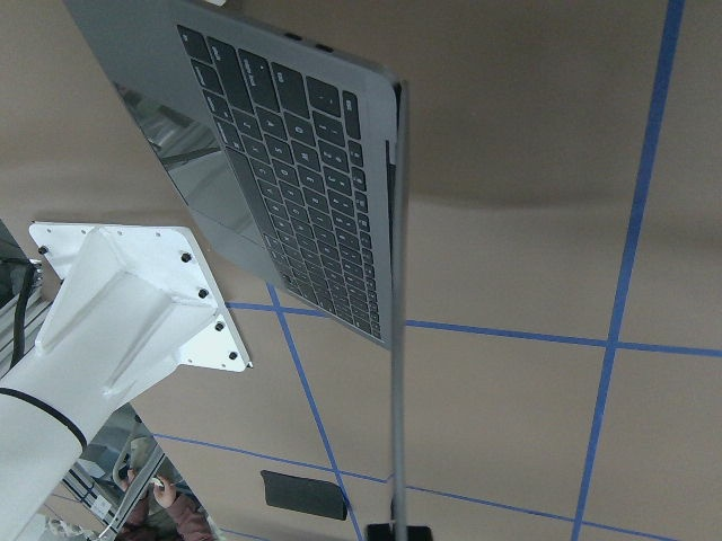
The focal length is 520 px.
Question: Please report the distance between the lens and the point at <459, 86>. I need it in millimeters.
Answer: 428 mm from the camera.

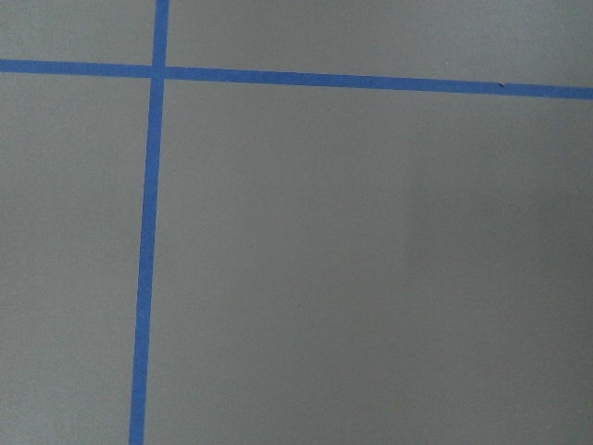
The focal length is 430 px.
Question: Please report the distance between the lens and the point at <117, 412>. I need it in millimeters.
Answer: 304 mm from the camera.

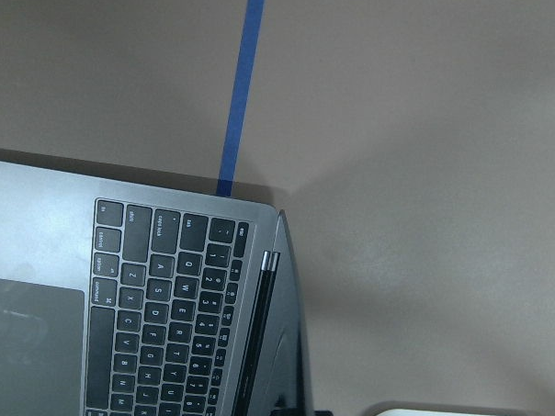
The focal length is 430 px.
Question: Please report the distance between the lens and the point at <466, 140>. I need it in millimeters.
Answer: 297 mm from the camera.

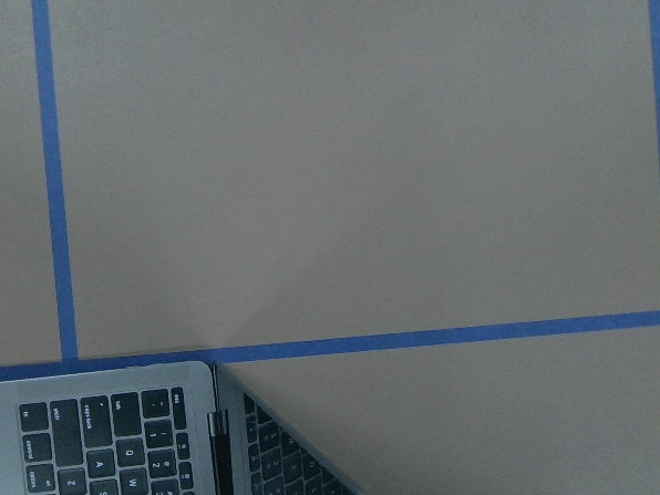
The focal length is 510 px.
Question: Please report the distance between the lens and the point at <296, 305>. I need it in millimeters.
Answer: 336 mm from the camera.

